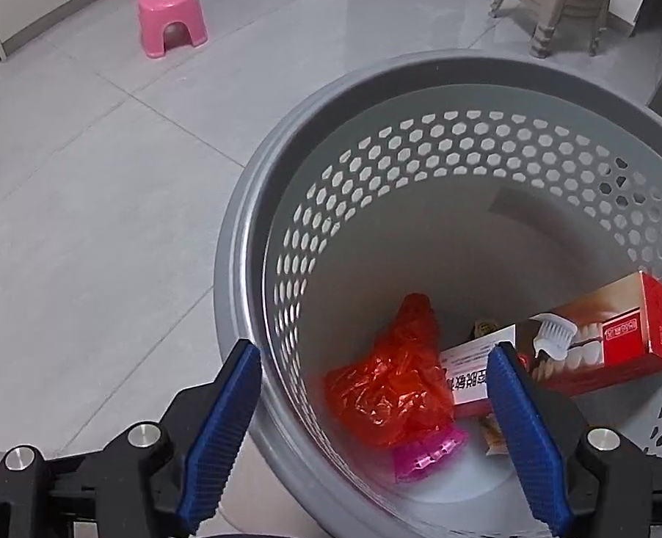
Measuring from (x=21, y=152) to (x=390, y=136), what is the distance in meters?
1.453

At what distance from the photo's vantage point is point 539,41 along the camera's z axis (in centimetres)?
144.6

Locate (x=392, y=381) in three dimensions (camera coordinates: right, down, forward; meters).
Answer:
(0.040, 0.076, 0.295)

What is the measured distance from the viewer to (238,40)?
1.478 meters

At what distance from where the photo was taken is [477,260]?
0.356m

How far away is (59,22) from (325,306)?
7.280ft

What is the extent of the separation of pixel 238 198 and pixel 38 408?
37.67 inches

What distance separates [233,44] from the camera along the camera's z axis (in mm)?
1466

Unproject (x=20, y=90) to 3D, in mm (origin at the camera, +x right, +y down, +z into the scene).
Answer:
(-1256, -662, 1367)

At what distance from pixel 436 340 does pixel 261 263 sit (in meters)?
0.240

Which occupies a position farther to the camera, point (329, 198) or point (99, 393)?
point (99, 393)

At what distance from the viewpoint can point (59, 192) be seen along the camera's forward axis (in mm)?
1107

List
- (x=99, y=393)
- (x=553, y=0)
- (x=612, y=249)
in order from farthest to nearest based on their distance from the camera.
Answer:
1. (x=553, y=0)
2. (x=99, y=393)
3. (x=612, y=249)

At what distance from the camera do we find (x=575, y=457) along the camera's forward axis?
0.071m

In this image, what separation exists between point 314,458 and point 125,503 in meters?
0.070

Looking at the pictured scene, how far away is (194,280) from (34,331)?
431 mm

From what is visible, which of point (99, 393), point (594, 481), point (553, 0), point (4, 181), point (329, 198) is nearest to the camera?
point (594, 481)

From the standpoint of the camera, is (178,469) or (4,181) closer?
(178,469)

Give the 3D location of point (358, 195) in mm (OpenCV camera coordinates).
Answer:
(16, -43, 264)

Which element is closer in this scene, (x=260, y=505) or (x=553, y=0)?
(x=260, y=505)

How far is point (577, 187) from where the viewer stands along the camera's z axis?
264mm

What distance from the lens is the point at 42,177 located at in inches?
44.76

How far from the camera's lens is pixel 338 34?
150.4 cm
